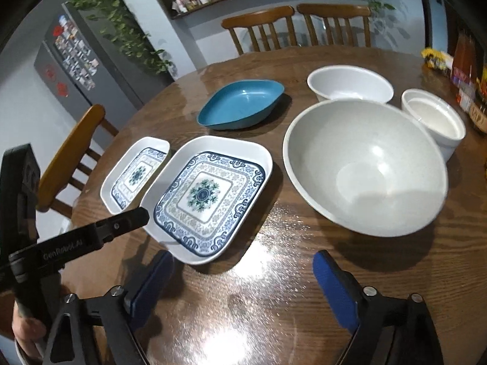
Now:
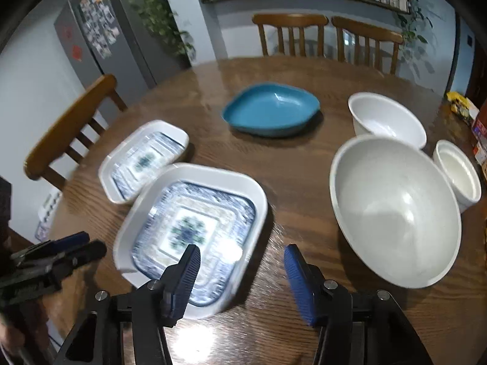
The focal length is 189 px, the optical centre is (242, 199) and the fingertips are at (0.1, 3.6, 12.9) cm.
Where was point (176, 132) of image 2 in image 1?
[161, 144]
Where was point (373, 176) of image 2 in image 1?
[339, 140]
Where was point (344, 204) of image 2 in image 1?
[310, 172]
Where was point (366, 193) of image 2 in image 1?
[336, 158]
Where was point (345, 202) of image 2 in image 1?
[311, 170]
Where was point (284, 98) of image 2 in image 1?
[251, 91]
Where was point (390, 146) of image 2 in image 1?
[351, 107]
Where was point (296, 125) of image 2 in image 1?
[263, 112]
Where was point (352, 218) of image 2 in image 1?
[323, 184]
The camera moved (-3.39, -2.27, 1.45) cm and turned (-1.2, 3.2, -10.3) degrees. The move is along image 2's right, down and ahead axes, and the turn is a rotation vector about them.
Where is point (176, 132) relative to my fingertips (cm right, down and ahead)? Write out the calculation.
In image 1: (161, 144)
Lens distortion: too large to triangulate
Depth ≈ 27.7 cm
Right of the camera ≈ -10.6 cm
Down from the camera ≈ -10.7 cm
Offset = (right, down, depth) − fingertips = (-10.6, -10.7, 27.7) − (0.1, 3.6, 12.9) = (-10.7, -14.3, 14.8) cm
Between the fingers? no
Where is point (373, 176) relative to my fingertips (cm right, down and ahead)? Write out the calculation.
In image 1: (339, 140)
Lens distortion: too large to triangulate
Depth ≈ 15.6 cm
Right of the camera ≈ 13.1 cm
Down from the camera ≈ -2.3 cm
Offset = (right, down, depth) − fingertips = (13.1, -2.3, 15.6) − (0.1, 3.6, 12.9) = (13.0, -5.9, 2.7) cm
Between the fingers? no
